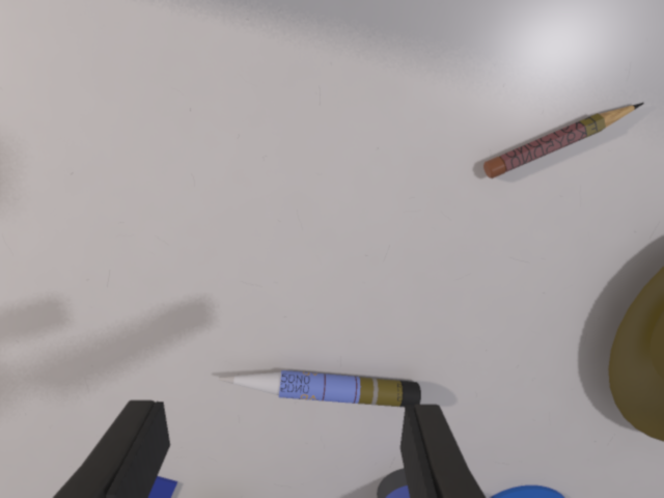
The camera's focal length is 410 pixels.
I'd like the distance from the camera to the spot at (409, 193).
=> ~9.4 inches
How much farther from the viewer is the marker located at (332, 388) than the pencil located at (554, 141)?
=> ~1.6 inches
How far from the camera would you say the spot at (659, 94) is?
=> ~9.0 inches
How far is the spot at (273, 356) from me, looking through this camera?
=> ~10.7 inches
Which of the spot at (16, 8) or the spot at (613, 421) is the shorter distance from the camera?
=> The spot at (16, 8)
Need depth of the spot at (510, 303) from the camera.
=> ~10.6 inches
